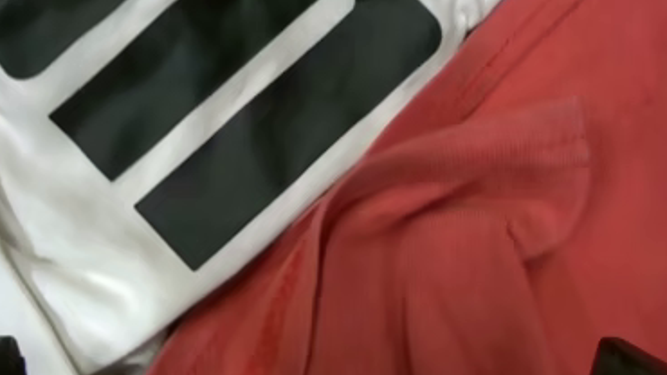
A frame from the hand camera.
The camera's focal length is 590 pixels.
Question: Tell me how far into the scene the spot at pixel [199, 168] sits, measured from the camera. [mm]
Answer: 136 millimeters.

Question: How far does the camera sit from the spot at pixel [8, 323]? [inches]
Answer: 5.0 inches.

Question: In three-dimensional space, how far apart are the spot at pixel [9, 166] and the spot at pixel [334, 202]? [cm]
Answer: 7.5 centimeters.

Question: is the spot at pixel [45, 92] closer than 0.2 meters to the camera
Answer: Yes.

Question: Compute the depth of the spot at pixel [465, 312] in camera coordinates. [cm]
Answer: 14.4 centimeters.

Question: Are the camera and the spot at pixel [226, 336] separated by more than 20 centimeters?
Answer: No.

